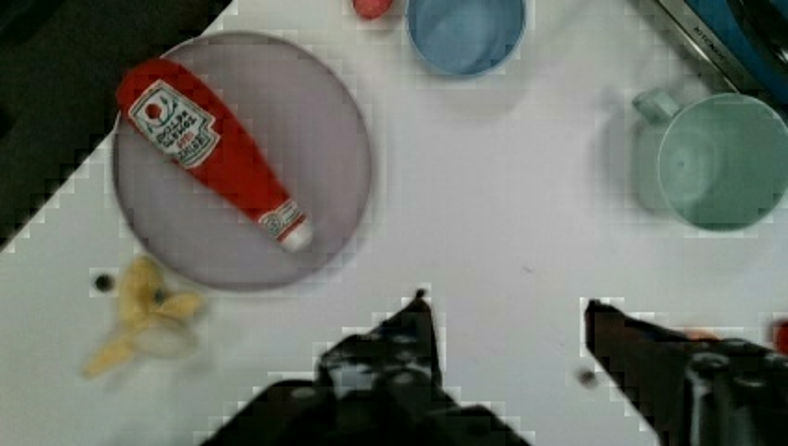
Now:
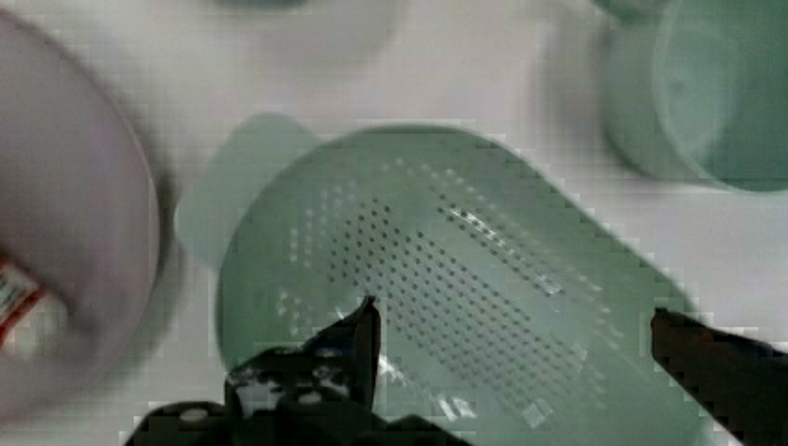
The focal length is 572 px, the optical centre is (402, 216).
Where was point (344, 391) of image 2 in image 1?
on the gripper
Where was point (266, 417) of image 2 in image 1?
on the gripper
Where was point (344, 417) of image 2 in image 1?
on the gripper
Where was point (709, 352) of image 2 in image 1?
on the gripper
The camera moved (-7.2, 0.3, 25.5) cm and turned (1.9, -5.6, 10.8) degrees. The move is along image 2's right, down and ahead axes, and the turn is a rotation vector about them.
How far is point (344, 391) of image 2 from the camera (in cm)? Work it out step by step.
Same point in image 1: it moves with the camera, so can't triangulate
Estimated depth ≈ 10.5 cm
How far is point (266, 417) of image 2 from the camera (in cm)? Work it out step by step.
Same point in image 1: it moves with the camera, so can't triangulate
Estimated depth ≈ 10.2 cm
